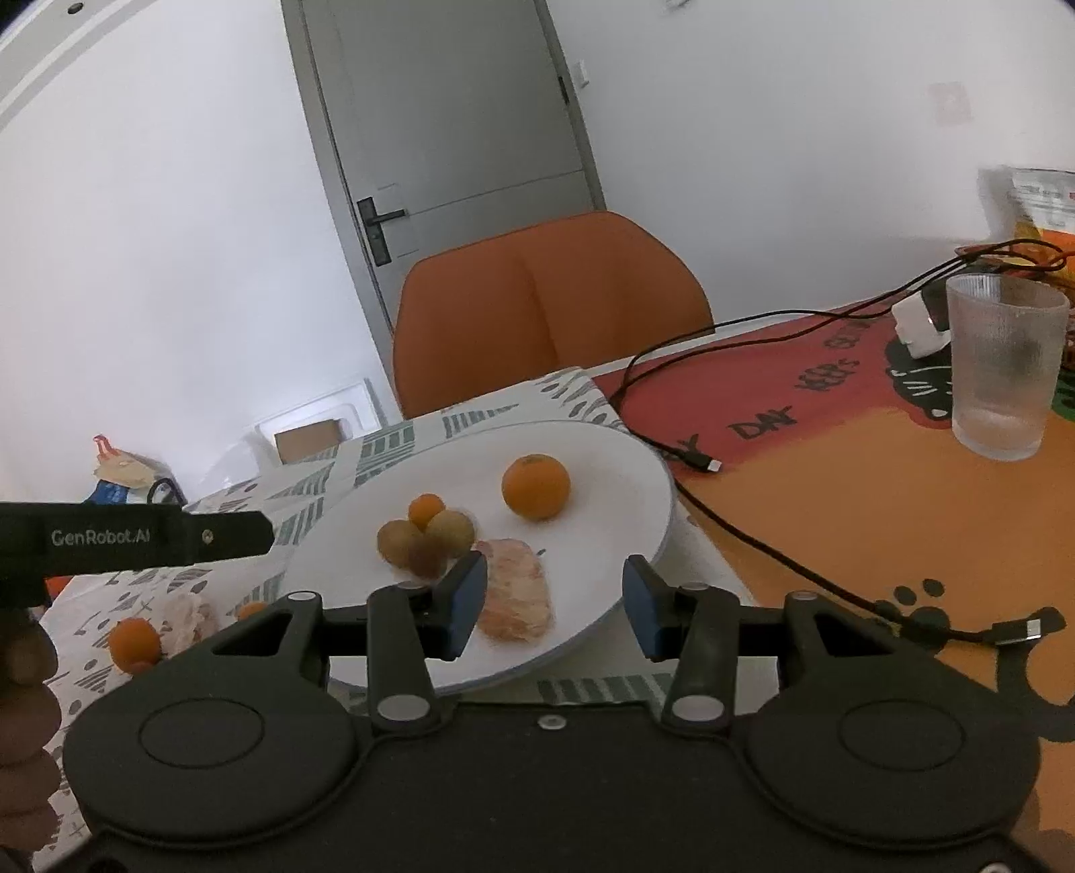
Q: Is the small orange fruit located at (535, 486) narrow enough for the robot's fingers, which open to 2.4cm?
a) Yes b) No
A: b)
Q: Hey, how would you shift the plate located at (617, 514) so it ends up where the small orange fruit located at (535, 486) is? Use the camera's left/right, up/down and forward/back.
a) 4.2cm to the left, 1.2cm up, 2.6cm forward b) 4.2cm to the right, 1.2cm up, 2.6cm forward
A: a)
